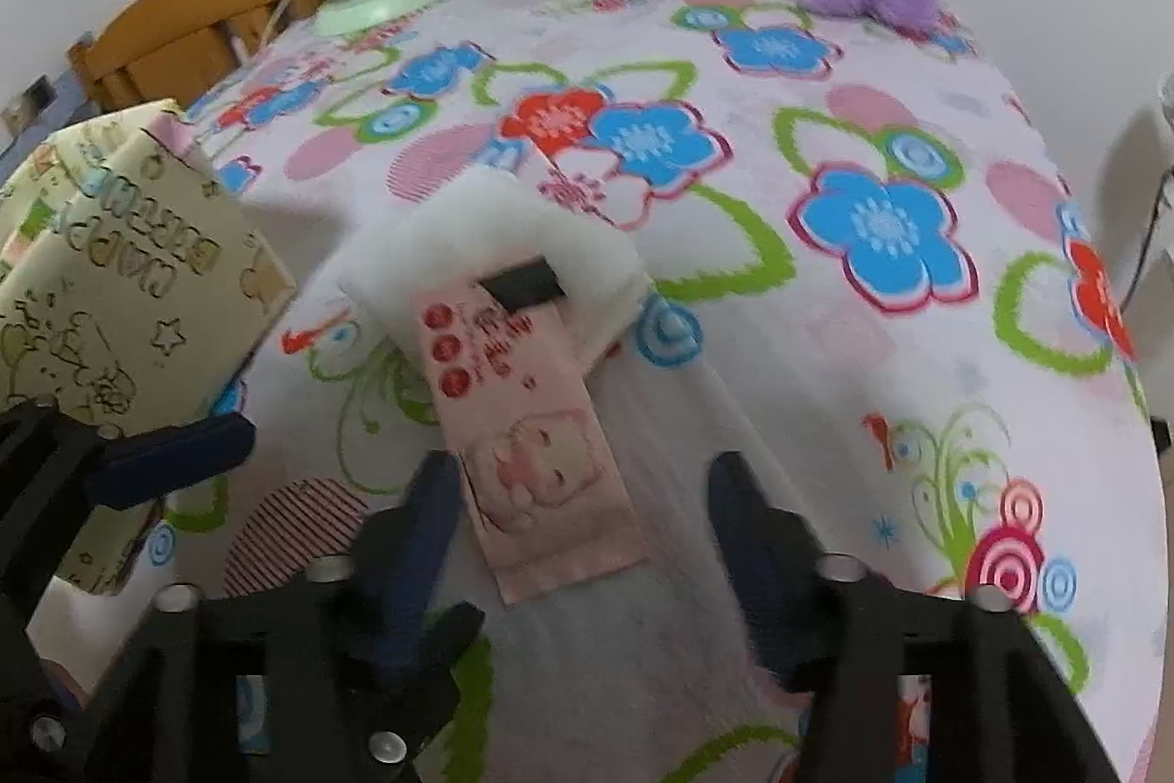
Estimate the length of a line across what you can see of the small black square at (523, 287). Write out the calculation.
Real size ≈ 1.9 cm
Edges: (495, 299), (557, 275)
Size in the image = √((557 − 495)² + (299 − 275)²) = 66 px
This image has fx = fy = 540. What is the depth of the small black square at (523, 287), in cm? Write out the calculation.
Depth = focal length × real size / size in the image = 540 × 1.9 / 66 = 15.5 cm
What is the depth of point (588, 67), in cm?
29.1
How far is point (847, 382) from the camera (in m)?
0.147
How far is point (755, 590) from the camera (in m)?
0.078
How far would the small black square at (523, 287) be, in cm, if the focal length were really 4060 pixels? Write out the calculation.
Depth = focal length × real size / size in the image = 4060 × 1.9 / 66 = 116.9 cm
